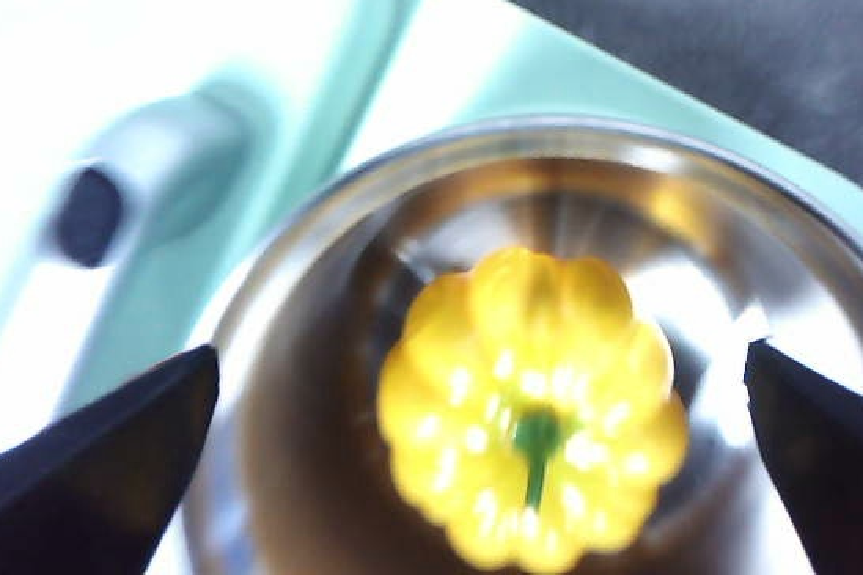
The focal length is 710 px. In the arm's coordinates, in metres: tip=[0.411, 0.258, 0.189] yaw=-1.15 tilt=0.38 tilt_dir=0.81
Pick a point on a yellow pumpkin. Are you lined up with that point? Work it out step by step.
Yellow pumpkin: pixel (530, 410)
Going straight down, the gripper lands at: (510, 317)
Gap right in the picture: about 0.006 m
Gap up in the picture: about -0.021 m
Picture right, in the arm's axes = (cos(yaw), sin(yaw)) = (cos(-1.15), sin(-1.15)) = (0.408, -0.913)
Picture up, in the arm's axes = (-sin(yaw), cos(yaw)) = (0.913, 0.408)
Move = gap right * picture right + gap up * picture up = 0.006 * (0.408, -0.913) + (-0.021) * (0.913, 0.408) = (-0.017, -0.014) m
Goal = tip + move = (0.411, 0.258) + (-0.017, -0.014) = (0.394, 0.244) m
Distance to move = sqrt((-0.017)^2 + (-0.014)^2) = 0.022 m
Lined up (within 0.02 m)? 0.022 >= 0.02, so no
